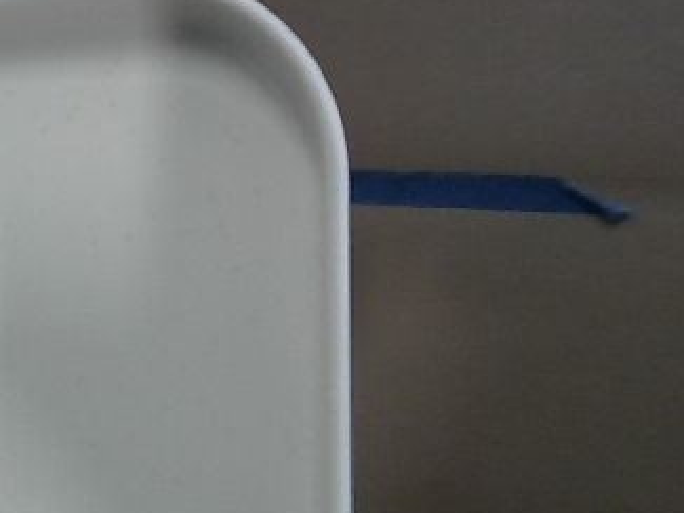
Depth difference? the surface at <569, 329> vs. the surface at <57, 276>.
Estimated 0.071 m.
Depth to the surface at <628, 165>, please.
That's 0.254 m.
Which is farther away in this picture, the surface at <19, 356> or the surface at <525, 146>?
That would be the surface at <525, 146>.
What distance is the surface at <182, 223> from the camera at?
0.180 m, roughly.
depth from camera for the surface at <308, 137>
Its depth is about 0.175 m.
Quick check: how far is the surface at <19, 356> from the surface at <569, 329>?
Looks like 0.140 m.
